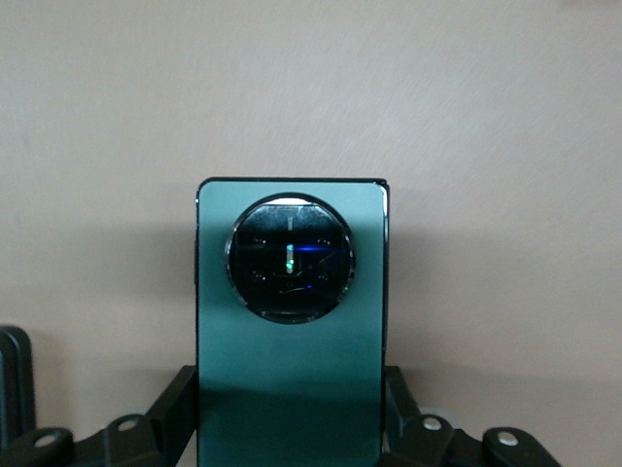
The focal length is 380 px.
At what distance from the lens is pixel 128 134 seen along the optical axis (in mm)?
154

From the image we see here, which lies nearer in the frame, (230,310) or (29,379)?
(230,310)

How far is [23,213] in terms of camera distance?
15.9 centimetres

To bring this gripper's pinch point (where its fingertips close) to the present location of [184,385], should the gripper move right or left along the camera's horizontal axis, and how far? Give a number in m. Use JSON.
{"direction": "left", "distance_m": 0.037}

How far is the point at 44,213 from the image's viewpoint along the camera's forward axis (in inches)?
6.24

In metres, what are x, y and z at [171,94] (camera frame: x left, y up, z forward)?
(0.058, 0.058, 0.151)

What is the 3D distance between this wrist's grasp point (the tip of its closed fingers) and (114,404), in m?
0.08

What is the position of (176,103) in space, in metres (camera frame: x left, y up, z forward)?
(0.056, 0.054, 0.152)

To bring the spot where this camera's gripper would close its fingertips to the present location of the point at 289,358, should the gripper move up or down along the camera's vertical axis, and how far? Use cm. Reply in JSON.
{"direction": "up", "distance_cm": 2.0}

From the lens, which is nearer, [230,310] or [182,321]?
[230,310]

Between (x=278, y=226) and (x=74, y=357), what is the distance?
0.385ft

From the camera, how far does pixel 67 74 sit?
0.496ft

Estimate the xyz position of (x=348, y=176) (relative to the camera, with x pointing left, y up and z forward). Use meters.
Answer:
(-0.014, 0.025, 0.153)

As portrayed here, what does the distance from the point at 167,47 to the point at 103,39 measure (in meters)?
0.03

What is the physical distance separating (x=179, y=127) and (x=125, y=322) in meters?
0.09

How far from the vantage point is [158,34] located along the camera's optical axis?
148 mm

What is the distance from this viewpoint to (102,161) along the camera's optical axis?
0.509 feet

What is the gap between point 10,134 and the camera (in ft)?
0.51

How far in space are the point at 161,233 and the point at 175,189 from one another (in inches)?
0.76

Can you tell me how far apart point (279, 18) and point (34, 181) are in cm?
12.1

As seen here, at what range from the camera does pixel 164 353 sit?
0.16m

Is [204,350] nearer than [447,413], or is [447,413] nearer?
[204,350]

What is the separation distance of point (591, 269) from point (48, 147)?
0.23m

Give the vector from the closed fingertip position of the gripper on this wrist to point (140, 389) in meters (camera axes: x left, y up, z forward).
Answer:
(0.067, -0.005, 0.002)

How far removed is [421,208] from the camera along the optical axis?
0.15 meters
